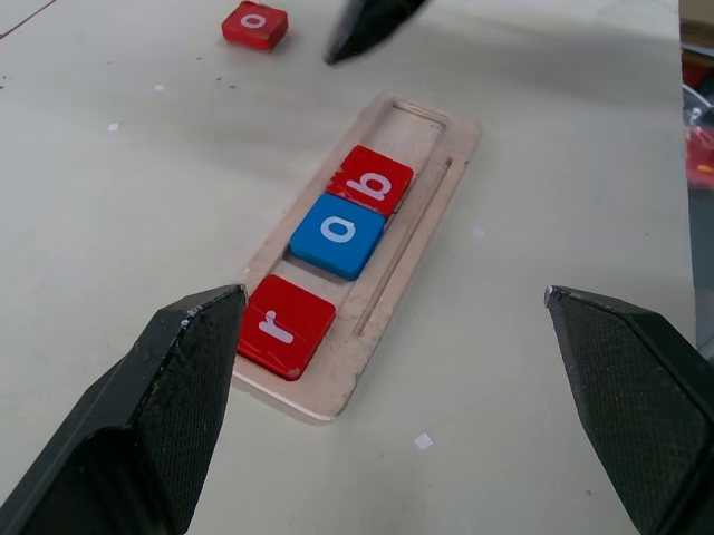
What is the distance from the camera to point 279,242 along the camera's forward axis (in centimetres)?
18.7

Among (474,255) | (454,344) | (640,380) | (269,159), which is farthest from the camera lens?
(269,159)

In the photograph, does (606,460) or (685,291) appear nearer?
(606,460)

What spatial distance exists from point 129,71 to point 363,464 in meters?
0.25

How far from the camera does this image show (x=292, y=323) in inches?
6.33

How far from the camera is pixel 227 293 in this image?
0.309 ft

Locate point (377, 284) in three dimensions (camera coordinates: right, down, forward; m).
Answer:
(0.008, 0.006, 0.178)

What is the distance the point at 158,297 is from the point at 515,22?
290 millimetres

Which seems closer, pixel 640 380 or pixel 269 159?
pixel 640 380

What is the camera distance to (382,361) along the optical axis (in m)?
0.17

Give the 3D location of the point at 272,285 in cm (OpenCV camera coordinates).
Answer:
(-3.2, 0.6, 16.8)

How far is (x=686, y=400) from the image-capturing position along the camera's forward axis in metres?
0.06

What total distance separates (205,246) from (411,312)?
0.09 metres

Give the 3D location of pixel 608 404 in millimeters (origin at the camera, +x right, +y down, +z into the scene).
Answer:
(45, 24, 79)

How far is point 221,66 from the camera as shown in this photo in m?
0.26

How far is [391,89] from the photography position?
9.99 inches

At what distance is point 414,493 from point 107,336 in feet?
0.41

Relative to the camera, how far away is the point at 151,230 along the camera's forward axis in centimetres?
19.4

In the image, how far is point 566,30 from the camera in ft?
0.98

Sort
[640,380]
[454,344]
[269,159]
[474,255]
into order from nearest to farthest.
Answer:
[640,380]
[454,344]
[474,255]
[269,159]

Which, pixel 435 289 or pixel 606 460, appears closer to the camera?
pixel 606 460

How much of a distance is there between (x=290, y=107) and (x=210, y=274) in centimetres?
11.1

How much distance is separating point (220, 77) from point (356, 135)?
0.303 ft
